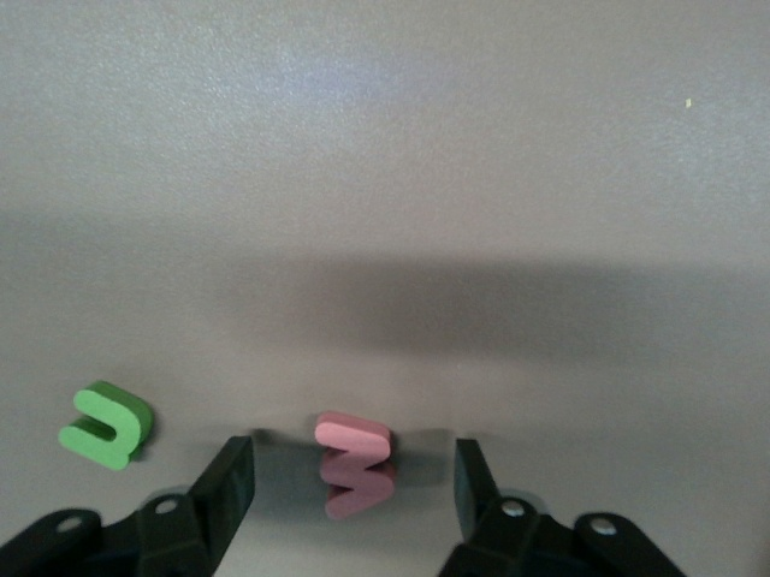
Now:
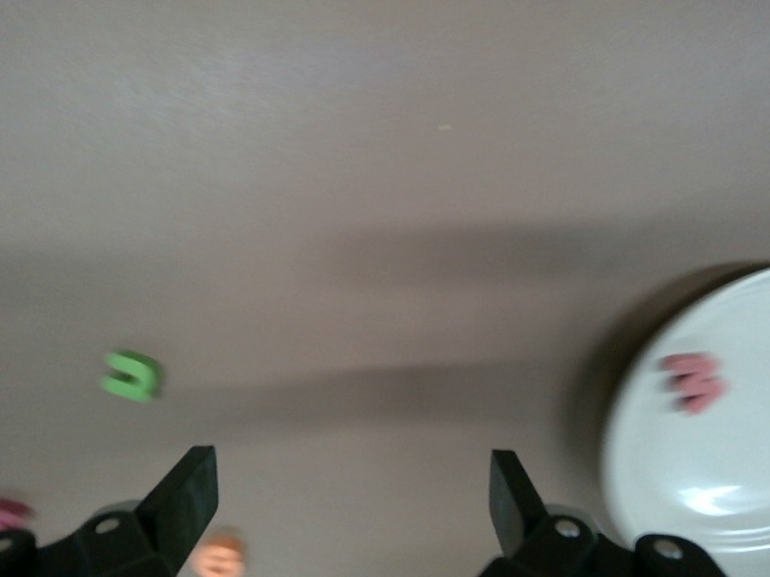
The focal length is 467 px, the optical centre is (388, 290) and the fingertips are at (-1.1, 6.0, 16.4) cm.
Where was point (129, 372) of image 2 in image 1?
[105, 420]
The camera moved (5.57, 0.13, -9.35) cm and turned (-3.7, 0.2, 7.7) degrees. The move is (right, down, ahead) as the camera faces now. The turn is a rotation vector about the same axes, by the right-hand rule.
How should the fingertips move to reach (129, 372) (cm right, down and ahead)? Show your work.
Match in image 1: (105, 420)
Lens distortion: small
With the camera's turn undone = (105, 420) rotated by (3.7, -0.2, -7.7) degrees = (126, 424)
Shift in y = 424 - 372 = 52 px
Pixels from centre = 424 - 290 = 134 px
Depth = (focal length * move down - pixels from centre * move ahead) / shift = (467 * 0.13 - 134 * (-9.35)) / 52 = (60.71 - (-1252.9)) / 52 = 1313.61 / 52 = 25.3 cm
Right of the camera = (x - centre x) * depth / focal length = (129 - 388) * 25.3 / 467 = -14.0 cm
Down from the camera = (y - centre y) * depth / focal length = (372 - 290) * 25.3 / 467 = 4.4 cm
Offset = (right, down, depth) - fingertips = (-14.0, 4.4, 25.3) - (-1.1, 6.0, 16.4) = (-12.9, -1.6, 8.9) cm
Between the fingers? no
